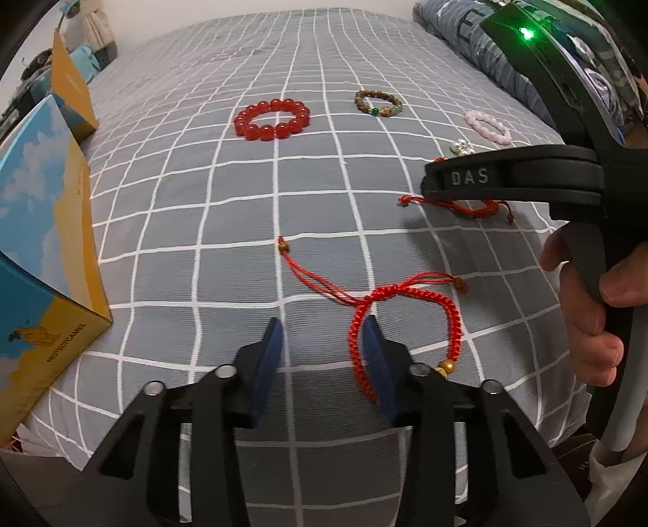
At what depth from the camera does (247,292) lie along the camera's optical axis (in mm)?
124

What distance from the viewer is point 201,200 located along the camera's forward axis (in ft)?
0.510

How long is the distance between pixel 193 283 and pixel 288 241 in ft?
0.194

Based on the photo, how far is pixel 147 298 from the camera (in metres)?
0.120

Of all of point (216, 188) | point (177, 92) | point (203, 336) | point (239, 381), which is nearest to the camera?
point (239, 381)

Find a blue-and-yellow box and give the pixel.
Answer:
(45, 251)

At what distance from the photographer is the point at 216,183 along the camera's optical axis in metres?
0.163

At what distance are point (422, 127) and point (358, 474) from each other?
28.1cm

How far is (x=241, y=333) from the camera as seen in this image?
11.3 cm

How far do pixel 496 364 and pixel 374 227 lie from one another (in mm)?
110

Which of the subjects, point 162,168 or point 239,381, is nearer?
point 239,381

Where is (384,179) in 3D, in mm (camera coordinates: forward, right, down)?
(168, 45, -62)

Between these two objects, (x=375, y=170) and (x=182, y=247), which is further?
(x=375, y=170)

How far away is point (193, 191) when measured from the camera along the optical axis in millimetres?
159

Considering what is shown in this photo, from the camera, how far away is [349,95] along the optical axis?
0.800 ft

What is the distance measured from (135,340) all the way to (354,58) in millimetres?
557

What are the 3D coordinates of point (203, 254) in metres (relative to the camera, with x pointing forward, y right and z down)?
(0.135, -0.070, -0.007)

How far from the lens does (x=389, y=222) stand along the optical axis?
150 millimetres
